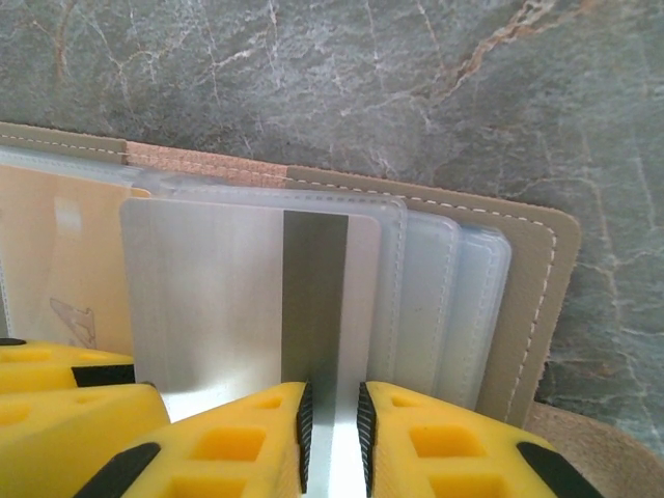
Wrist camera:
What's the depth of the point at (176, 196) in this frame? Give it in millimetres. Roughly is fine. Write numbers in words.
ninety millimetres
please estimate depth for the orange-yellow card at (52, 250)
Give it in millimetres. Roughly is fine. Write numbers in words.
one hundred ten millimetres
Depth to the whitish card at (209, 292), please. Give it in millimetres. Roughly is fine. Write numbers in words.
ninety millimetres
Work out how far the point at (424, 62) is from the camera's viewpoint. Give it in millimetres. Roughly is fine. Write numbers in words.
seventy-six millimetres
